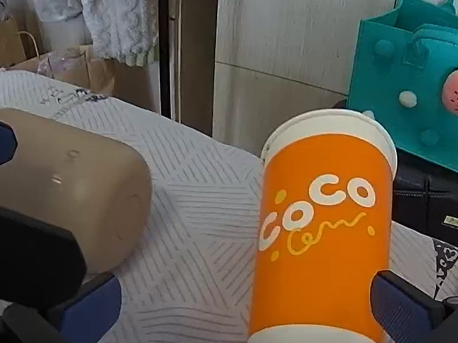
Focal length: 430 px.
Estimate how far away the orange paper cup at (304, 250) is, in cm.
19.8
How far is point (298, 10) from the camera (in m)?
0.76
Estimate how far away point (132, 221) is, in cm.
22.7
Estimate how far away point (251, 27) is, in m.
0.82
